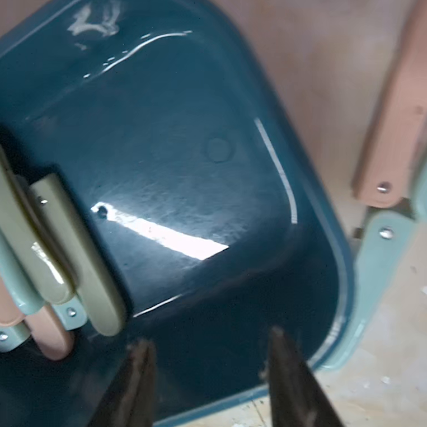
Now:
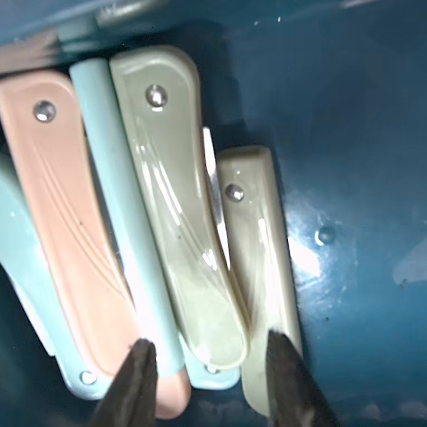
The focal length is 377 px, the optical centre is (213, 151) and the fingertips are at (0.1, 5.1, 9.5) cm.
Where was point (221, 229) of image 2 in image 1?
[41, 223]
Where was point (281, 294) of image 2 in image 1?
[85, 253]
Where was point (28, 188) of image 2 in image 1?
out of view
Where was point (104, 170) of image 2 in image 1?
out of view
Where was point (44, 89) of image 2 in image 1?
out of view
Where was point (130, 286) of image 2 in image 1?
out of view
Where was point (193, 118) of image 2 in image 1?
[0, 168]
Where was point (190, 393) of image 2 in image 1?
[69, 335]
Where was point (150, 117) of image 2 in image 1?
out of view
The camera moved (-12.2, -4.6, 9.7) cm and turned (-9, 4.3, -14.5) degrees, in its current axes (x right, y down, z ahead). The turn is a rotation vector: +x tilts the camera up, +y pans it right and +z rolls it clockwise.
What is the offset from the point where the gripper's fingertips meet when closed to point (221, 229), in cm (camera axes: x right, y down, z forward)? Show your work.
Match in image 1: (41, 223)
Lens distortion: small
With the camera's turn undone = (41, 223) rotated by (9, -4.3, 14.5) degrees = (2, 115)
Parallax in x = 2 − 221 = -219 px
Pixels from centre = 2 − 213 = -211 px
Depth = (focal length × move right − pixels from centre × move ahead) / parallax = (377 × (-12.2) − (-211) × 9.7) / (-219) = (-4599.4 − (-2046.7)) / (-219) = -2552.7 / (-219) = 11.7 cm
Right of the camera ≈ 0.2 cm
Down from the camera ≈ 2.2 cm
From the fingertips = (right, down, depth) − fingertips = (0.2, 2.2, 11.7) − (0.1, 5.1, 9.5) = (0.1, -2.9, 2.2) cm
Between the fingers? no
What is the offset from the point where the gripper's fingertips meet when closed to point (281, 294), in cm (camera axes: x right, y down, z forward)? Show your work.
Match in image 1: (85, 253)
Lens distortion: small
With the camera's turn undone = (85, 253) rotated by (9, -4.3, 14.5) degrees = (42, 156)
Parallax in x = 42 − 281 = -239 px
Pixels from centre = 42 − 213 = -171 px
Depth = (focal length × move right − pixels from centre × move ahead) / parallax = (377 × (-12.2) − (-171) × 9.7) / (-239) = (-4599.4 − (-1658.7)) / (-239) = -2940.7 / (-239) = 12.3 cm
Right of the camera ≈ 2.2 cm
Down from the camera ≈ 4.4 cm
From the fingertips = (right, down, depth) − fingertips = (2.2, 4.4, 12.3) − (0.1, 5.1, 9.5) = (2.1, -0.7, 2.8) cm
Between the fingers? no
